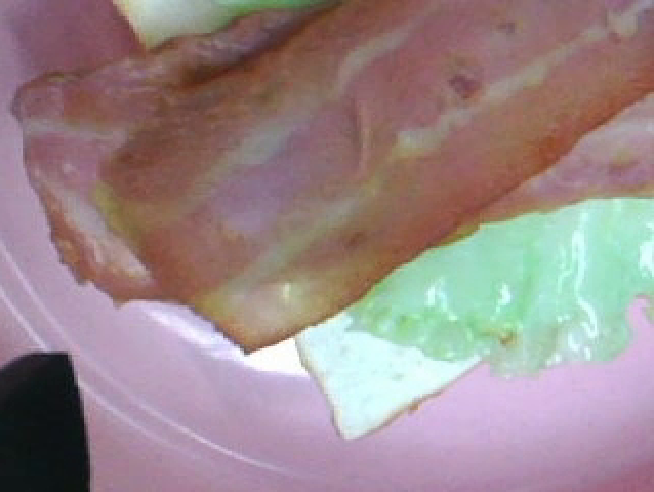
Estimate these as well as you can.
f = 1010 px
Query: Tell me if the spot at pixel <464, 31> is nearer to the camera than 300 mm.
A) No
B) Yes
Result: B
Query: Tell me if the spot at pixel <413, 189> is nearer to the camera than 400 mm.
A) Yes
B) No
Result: A
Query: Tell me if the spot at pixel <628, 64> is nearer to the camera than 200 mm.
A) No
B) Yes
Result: B
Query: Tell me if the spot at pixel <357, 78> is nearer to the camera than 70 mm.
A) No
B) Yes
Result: A
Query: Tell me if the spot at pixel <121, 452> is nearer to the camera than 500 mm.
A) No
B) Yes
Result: B
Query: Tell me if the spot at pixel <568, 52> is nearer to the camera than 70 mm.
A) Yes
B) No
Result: B
